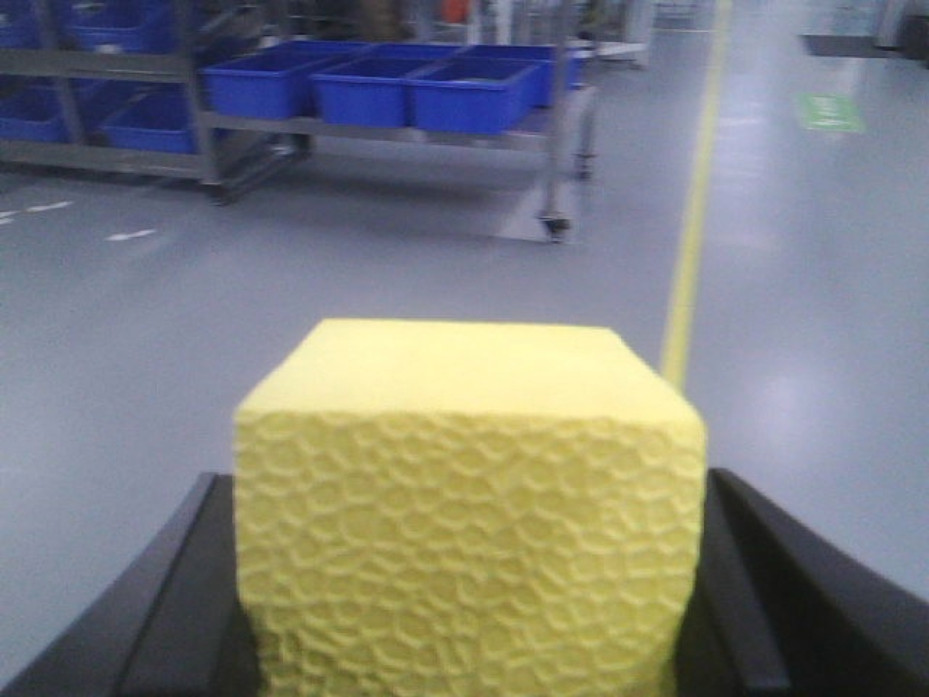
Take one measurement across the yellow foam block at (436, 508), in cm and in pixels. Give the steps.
Real size ≈ 5.5 cm
Opposite edges: (235, 508), (703, 508)
Size in the image = 703 − 235 = 468 px
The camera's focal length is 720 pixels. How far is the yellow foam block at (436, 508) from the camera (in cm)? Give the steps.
Distance from the camera = focal length × real size ÷ size in the image = 720 × 5.5 ÷ 468 = 8.5 cm
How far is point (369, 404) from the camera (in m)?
0.082
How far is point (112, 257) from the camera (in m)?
2.591
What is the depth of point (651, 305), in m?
2.147
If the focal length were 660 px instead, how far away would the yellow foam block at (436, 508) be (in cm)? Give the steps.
Distance from the camera = focal length × real size ÷ size in the image = 660 × 5.5 ÷ 468 = 7.8 cm
